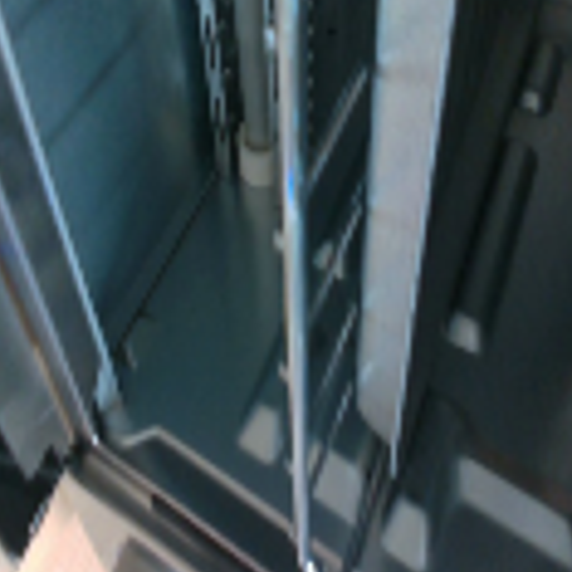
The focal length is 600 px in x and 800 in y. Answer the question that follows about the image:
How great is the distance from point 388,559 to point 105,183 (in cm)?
10.8

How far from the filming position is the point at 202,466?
175mm

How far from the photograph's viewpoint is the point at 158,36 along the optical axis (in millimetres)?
175

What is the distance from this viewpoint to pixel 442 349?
191mm

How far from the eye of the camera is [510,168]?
0.226 metres

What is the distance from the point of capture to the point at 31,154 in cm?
13.3

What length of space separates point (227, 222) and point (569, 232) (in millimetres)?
120

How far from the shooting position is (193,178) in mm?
213

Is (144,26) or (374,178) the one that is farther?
(144,26)

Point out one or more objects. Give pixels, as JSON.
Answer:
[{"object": "oven tray", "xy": [334, 290]}]

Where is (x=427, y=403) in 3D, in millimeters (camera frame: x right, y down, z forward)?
(42, 26, 180)

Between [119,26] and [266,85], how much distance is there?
5.9 cm

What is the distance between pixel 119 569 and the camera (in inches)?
7.33

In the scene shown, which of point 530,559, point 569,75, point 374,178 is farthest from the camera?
point 569,75

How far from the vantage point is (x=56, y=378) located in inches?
6.55

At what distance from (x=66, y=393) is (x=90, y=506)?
0.113ft

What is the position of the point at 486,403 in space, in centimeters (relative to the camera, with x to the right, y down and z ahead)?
(5.9, 2.6, 18.1)

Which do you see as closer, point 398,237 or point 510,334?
point 398,237
